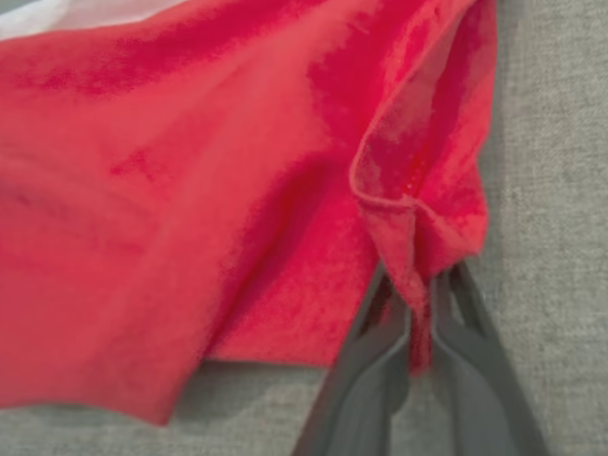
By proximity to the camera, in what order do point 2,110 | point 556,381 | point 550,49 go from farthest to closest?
1. point 2,110
2. point 550,49
3. point 556,381

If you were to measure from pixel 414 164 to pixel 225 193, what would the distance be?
0.154ft

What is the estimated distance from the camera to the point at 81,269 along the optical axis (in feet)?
0.515

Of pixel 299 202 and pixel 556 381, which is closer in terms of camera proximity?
pixel 556 381

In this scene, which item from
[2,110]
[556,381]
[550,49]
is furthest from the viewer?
[2,110]

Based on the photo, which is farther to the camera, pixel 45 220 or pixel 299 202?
pixel 45 220

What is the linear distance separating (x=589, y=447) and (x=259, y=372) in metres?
0.072

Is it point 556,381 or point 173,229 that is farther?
point 173,229

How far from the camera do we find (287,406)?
115 millimetres

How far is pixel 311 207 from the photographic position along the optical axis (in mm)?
128

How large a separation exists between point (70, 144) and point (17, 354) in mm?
65

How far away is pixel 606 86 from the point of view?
11.0 cm

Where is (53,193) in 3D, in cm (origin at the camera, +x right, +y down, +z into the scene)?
(-7.1, -1.0, 16.1)

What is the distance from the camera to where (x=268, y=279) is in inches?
4.98

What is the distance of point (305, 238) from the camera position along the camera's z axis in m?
0.127

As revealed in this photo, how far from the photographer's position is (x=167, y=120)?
0.161m

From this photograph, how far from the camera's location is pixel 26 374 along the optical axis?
143mm

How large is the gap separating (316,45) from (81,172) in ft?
0.268

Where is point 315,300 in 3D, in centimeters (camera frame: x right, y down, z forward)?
(0.3, 1.7, 11.8)

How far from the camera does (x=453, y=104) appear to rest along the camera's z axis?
0.387ft

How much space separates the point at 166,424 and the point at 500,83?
11.7 centimetres

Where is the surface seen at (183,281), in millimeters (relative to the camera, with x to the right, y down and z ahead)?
(-28, 12, 126)
